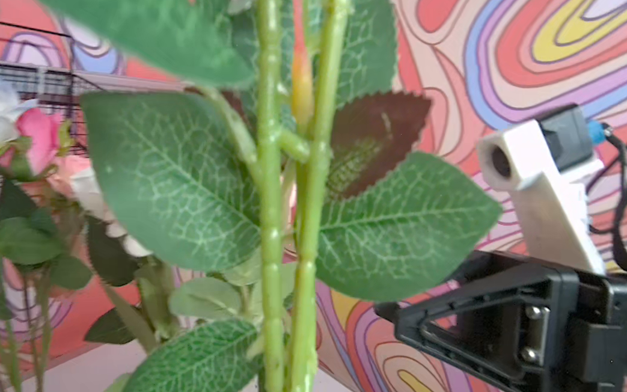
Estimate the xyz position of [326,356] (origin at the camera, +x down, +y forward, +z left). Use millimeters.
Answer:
(336, 883, -26)

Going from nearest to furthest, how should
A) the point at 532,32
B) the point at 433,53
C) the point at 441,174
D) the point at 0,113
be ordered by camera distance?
1. the point at 441,174
2. the point at 0,113
3. the point at 532,32
4. the point at 433,53

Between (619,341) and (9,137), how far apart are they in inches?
15.41

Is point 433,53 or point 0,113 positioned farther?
point 433,53

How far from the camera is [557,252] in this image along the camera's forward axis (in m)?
0.255

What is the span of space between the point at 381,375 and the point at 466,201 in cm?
81.6

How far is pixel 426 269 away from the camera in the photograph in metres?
0.086

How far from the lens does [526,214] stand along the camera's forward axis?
0.264 meters

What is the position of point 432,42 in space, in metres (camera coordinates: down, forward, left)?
(-0.232, 0.705, -0.190)

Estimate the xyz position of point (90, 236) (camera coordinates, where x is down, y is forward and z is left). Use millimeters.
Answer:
(27, 264, 155)

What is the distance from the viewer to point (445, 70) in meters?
0.699

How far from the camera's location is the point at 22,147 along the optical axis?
0.292m

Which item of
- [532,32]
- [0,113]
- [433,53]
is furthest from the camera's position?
[433,53]

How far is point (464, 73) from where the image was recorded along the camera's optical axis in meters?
0.684

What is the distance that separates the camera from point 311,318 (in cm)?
8.4

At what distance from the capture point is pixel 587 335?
0.209 meters

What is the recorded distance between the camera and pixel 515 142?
0.775 ft

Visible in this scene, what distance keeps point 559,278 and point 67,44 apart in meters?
0.637

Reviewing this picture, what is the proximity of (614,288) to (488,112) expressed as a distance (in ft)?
1.660

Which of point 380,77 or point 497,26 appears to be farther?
point 497,26

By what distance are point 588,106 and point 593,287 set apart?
481 millimetres

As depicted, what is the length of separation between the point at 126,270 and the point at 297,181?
21.4 cm

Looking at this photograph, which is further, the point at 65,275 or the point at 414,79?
the point at 414,79
